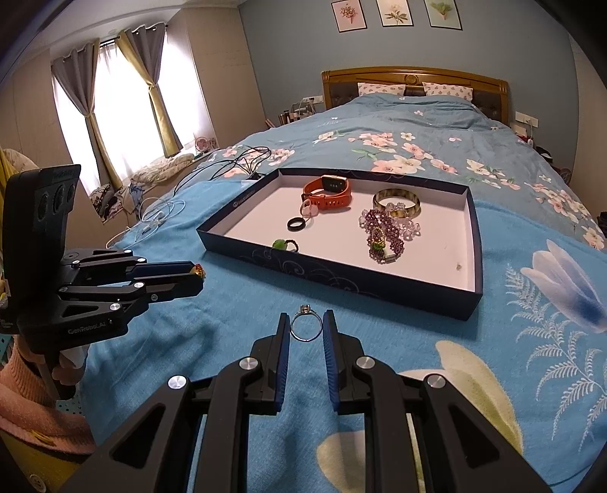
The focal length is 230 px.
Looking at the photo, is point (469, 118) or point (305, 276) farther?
point (469, 118)

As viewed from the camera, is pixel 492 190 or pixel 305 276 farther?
pixel 492 190

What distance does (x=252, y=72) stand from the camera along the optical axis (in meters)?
2.109

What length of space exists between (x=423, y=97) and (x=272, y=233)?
6.190 feet

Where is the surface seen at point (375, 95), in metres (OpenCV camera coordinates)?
(0.585, -1.396, 1.510)

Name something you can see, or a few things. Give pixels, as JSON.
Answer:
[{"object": "thin silver ring", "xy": [305, 327]}]

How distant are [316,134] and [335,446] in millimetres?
1058

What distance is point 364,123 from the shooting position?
0.866 meters

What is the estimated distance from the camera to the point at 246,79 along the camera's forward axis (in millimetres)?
2092

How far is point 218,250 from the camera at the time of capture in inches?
10.24

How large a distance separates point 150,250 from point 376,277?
0.340 m

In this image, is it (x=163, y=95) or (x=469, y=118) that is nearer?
(x=469, y=118)

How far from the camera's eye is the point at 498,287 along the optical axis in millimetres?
156

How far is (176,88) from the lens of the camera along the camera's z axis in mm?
1716

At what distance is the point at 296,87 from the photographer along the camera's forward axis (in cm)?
209.0

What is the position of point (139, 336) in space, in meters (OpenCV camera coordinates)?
(-0.171, 0.077, 0.189)

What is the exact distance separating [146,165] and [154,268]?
2.562 metres

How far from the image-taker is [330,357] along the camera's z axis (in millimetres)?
88
